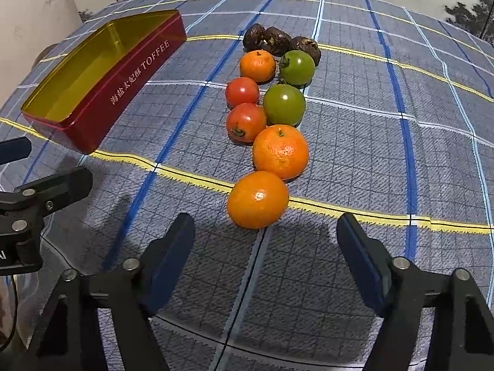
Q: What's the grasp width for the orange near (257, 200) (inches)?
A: 1.5 inches wide.
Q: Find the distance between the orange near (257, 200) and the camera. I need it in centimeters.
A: 13.4 centimeters.
